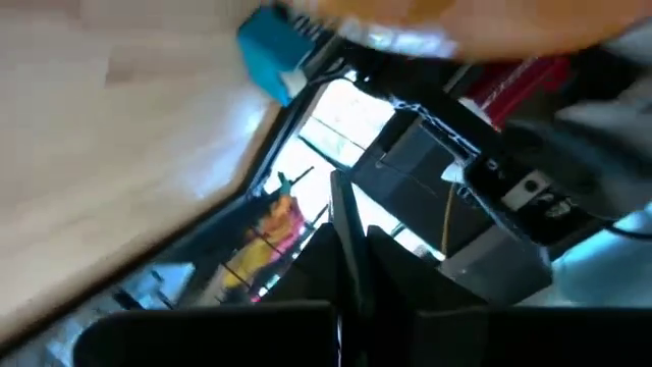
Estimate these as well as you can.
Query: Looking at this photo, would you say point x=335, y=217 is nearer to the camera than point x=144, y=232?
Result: yes
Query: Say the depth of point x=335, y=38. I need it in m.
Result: 0.473 metres.
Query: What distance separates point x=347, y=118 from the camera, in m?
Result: Somewhere near 3.711 metres.
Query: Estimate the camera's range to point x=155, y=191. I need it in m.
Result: It's about 0.409 metres away.
